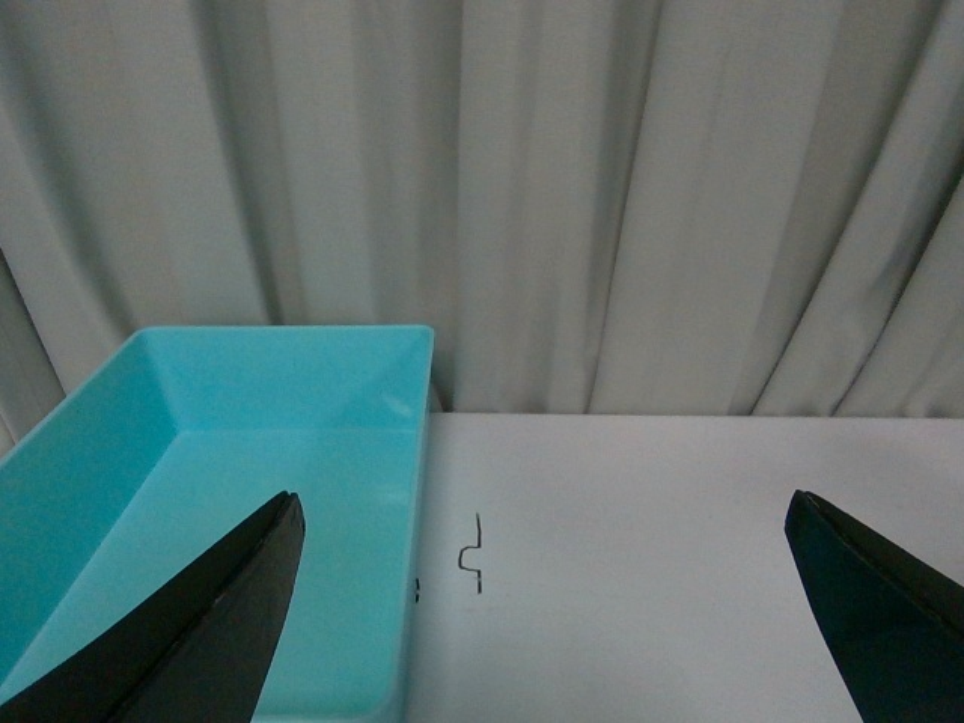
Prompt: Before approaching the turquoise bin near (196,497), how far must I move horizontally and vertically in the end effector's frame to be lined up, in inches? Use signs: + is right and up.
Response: -9.0, -9.8

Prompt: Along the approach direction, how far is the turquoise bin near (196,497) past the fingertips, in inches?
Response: 10.8

